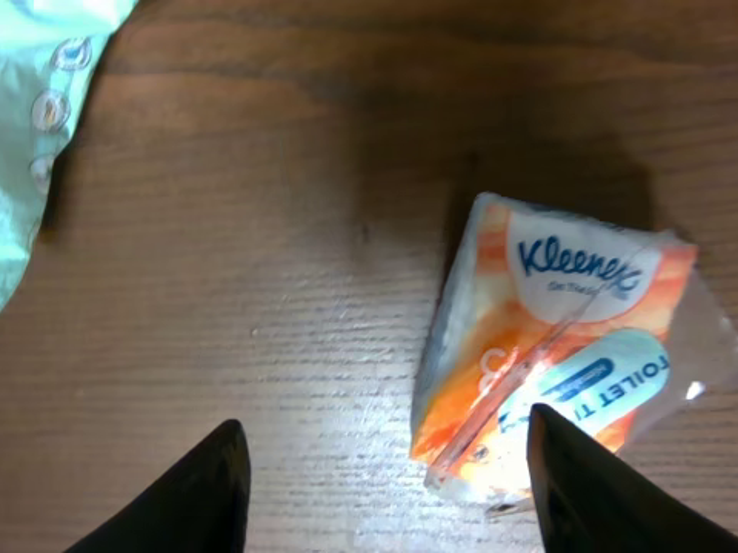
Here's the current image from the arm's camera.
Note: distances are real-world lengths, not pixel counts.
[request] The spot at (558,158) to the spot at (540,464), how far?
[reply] Approximately 3.5 inches.
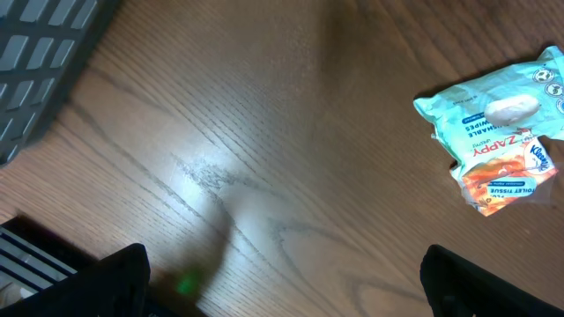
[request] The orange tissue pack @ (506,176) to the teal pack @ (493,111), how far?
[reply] Approximately 2.5 inches.
